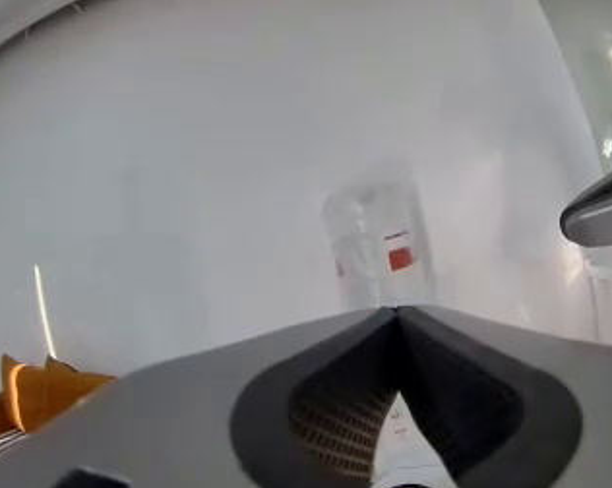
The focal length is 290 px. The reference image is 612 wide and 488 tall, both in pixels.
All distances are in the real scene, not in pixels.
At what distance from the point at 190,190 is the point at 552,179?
149.8 centimetres

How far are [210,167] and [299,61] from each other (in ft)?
1.865

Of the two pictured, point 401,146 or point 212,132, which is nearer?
point 401,146

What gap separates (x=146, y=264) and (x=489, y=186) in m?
1.423

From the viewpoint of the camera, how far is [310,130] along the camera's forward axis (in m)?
1.068

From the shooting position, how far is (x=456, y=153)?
97.2cm

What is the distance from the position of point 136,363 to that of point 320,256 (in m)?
0.960

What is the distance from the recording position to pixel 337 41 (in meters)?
1.015

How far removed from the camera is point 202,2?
3.669 feet

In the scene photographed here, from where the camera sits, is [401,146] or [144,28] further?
[144,28]

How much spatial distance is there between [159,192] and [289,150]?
1.907 ft

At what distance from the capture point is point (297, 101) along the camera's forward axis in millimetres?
1069

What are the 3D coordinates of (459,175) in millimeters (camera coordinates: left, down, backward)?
(-577, -243, -976)

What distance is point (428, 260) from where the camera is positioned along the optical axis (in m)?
1.023

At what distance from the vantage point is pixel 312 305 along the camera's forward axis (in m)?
1.116

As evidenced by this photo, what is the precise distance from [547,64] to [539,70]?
0.225ft

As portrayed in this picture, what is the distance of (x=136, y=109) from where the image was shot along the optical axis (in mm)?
1208

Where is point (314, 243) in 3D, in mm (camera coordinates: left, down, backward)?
(-31, -2, -1098)

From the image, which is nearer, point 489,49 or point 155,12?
point 489,49

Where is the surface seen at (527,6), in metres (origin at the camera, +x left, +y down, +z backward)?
(-1.053, -1.125, -0.836)

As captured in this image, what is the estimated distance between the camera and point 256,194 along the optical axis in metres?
1.127
